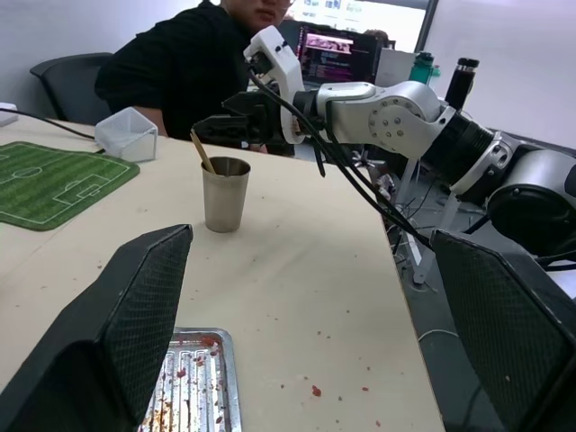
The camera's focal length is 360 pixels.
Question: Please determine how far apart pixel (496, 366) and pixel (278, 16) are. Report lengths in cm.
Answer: ~97.0 centimeters

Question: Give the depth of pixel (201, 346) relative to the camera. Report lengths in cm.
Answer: ~29.2 centimeters

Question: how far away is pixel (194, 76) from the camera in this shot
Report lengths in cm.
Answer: ~84.1 centimeters

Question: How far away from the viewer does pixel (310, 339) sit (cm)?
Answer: ~32.0 centimeters

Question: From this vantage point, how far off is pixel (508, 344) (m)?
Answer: ~0.070 meters

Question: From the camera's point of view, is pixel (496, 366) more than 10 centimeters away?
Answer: no

